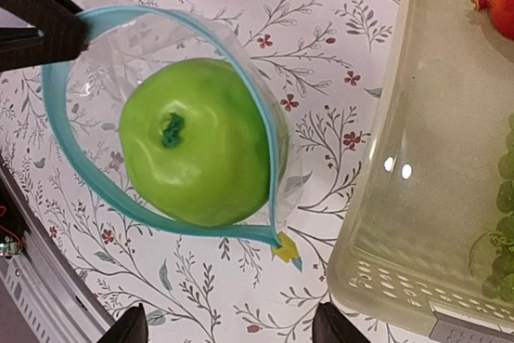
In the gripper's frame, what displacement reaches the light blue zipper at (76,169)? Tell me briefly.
Shift 2.7 inches left, 1.0 inches up and 2.2 inches forward.
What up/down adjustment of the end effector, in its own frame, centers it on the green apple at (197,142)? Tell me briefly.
It's 1.7 inches up in the gripper's frame.
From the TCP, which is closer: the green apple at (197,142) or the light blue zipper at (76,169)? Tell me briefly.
The nearer one: the green apple.
